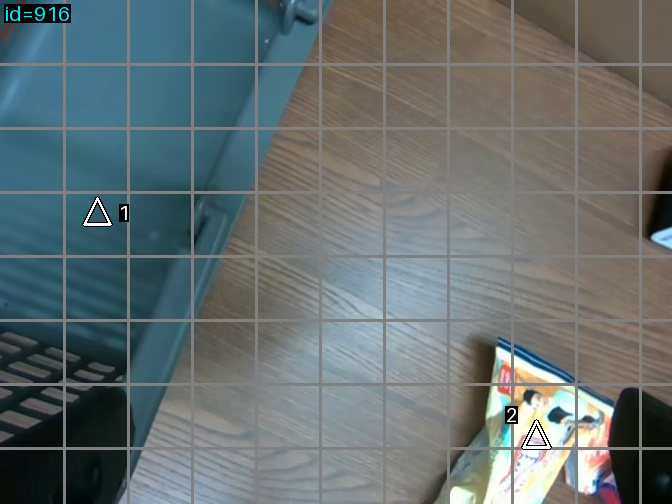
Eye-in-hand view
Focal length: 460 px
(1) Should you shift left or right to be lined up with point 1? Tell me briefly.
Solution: Left, I think.
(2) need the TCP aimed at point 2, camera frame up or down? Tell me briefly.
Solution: Head down to aim at point 2.
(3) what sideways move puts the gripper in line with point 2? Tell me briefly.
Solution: 0.163 meters to the right.
